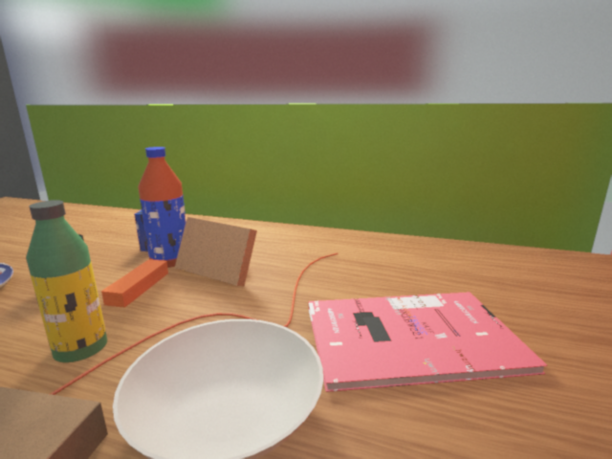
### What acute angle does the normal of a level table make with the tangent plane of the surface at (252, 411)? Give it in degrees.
90

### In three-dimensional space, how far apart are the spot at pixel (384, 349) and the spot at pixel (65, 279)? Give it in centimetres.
35

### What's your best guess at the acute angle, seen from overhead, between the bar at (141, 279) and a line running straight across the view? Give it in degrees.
78

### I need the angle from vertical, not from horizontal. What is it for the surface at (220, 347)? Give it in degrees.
46

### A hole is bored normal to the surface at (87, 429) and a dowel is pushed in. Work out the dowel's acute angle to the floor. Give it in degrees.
0

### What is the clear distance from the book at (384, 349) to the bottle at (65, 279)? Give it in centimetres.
25

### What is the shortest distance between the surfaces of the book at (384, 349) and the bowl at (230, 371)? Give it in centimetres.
2

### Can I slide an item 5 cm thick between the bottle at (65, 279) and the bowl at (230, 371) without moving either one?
yes

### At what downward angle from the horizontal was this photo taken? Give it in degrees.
19

